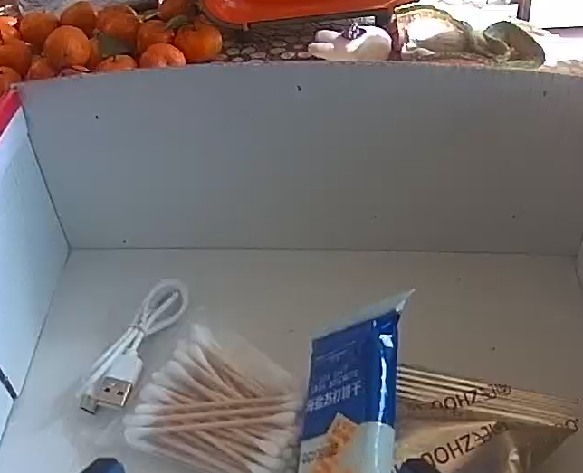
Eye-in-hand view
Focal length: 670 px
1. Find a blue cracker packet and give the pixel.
353,430
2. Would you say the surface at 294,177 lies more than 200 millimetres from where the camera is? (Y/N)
Y
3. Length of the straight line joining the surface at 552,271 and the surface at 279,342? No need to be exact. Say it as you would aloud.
One hundred forty-four millimetres
